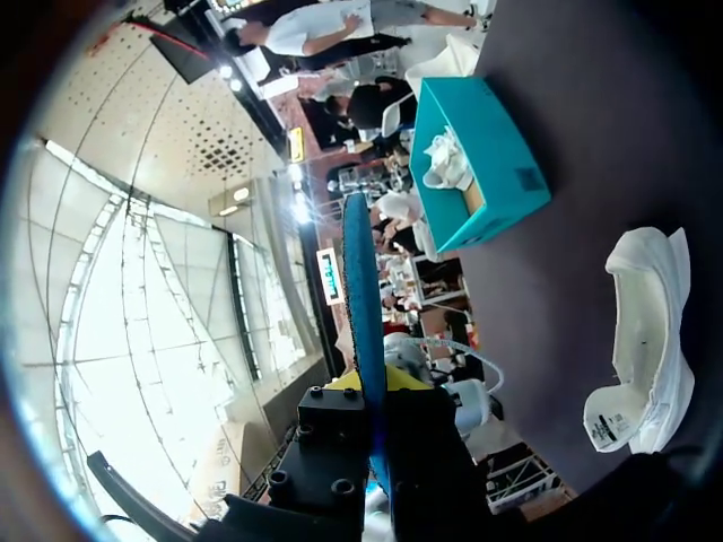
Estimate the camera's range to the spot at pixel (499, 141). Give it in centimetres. It's 31.2 centimetres away.
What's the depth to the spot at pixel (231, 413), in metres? The camera is 3.903 metres from the spot at pixel (231, 413).
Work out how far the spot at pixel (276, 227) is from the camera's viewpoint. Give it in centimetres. Its depth is about 617.8 centimetres.
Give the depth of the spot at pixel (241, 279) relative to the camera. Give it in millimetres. Maybe 5826 millimetres.
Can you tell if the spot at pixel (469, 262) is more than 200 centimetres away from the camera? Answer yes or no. no
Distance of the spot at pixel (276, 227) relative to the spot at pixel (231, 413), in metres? It comes to 5.008 metres.
